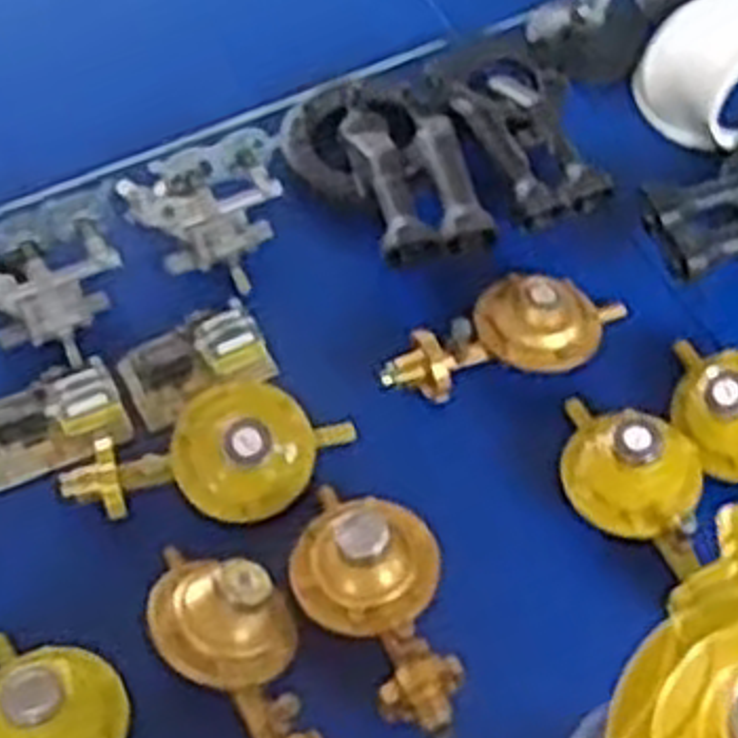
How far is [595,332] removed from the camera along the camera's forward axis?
94.1cm

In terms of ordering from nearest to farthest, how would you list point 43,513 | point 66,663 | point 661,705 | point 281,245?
point 661,705, point 66,663, point 43,513, point 281,245

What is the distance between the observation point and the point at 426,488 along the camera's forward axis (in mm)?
941

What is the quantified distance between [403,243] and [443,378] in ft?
0.308

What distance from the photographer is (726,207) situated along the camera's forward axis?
95.0 centimetres

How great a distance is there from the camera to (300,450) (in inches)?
35.04

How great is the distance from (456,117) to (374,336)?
181 mm

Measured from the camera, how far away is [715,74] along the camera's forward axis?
39.47 inches

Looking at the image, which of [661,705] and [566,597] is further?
[566,597]

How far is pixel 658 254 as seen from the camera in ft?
3.234

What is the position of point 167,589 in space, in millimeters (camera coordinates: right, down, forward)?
(-112, 122, 831)

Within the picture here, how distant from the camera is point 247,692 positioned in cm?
81.6

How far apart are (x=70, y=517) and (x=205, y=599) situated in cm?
13.6

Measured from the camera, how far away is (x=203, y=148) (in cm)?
102.7

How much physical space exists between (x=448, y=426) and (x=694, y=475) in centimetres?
16.6

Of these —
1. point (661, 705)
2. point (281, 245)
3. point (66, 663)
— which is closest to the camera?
point (661, 705)

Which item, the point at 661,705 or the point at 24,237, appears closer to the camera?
the point at 661,705

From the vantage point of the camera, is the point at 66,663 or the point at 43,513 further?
the point at 43,513

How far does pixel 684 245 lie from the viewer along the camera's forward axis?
0.941m

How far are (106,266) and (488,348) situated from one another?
264 mm

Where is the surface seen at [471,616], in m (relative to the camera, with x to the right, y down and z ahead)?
(0.066, 0.156, 0.923)

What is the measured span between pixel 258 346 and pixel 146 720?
0.246m

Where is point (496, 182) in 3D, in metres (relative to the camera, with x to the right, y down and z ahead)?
(0.089, -0.130, 0.981)
